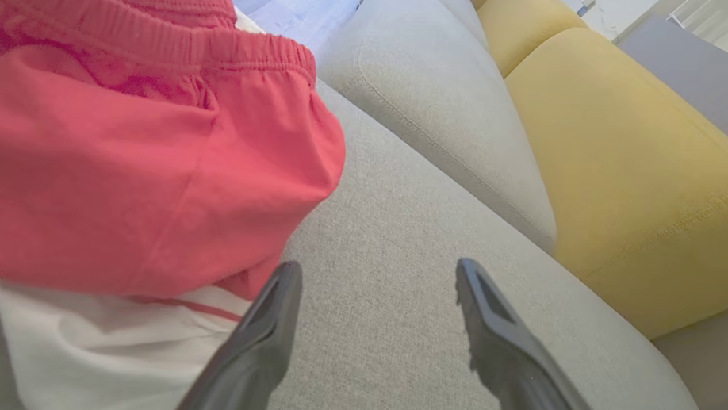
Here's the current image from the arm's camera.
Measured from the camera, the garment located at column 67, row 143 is 0.11m away.
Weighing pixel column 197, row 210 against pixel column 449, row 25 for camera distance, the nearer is pixel column 197, row 210.
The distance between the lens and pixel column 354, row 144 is 0.38m.
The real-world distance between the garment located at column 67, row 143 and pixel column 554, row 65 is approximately 1.52m.
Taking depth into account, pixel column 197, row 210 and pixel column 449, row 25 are 1.25m apart.
